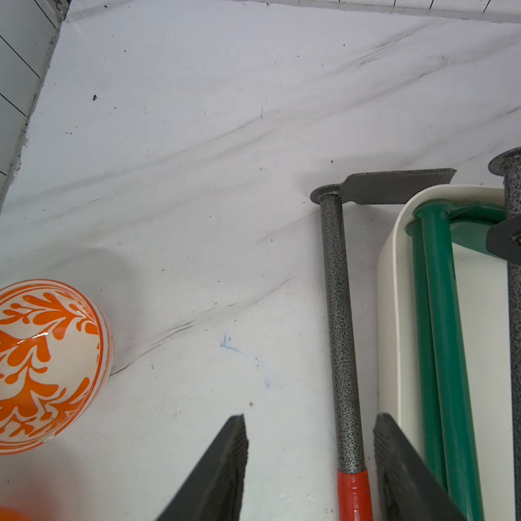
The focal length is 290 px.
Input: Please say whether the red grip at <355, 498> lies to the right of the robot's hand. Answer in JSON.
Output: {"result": true}
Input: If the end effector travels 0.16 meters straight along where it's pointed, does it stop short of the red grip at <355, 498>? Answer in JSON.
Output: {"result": false}
